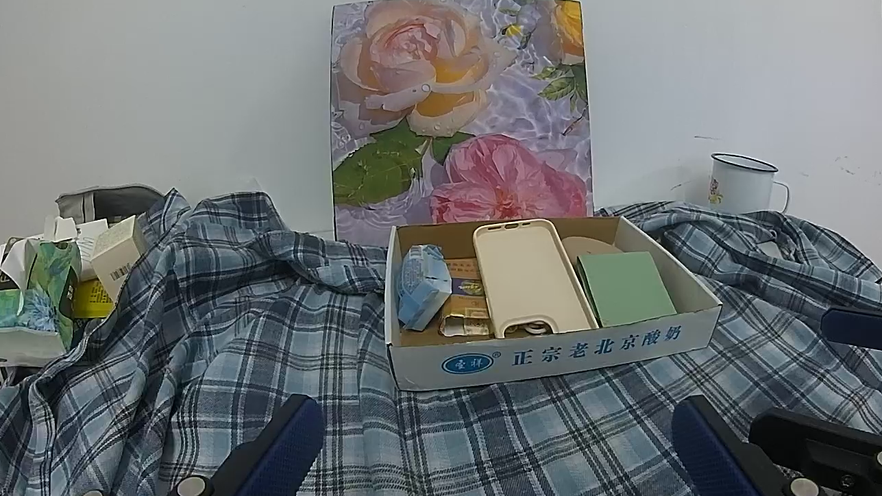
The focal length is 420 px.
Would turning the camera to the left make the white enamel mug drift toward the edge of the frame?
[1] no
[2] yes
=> 2
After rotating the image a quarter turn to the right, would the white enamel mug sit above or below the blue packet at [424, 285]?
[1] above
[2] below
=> 2
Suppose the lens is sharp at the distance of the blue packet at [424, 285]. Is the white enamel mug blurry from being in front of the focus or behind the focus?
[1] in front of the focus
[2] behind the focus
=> 2
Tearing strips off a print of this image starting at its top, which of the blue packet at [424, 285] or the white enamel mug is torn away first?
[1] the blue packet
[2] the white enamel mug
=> 2
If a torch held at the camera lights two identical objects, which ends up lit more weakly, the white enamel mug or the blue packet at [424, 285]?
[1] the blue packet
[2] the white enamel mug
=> 2
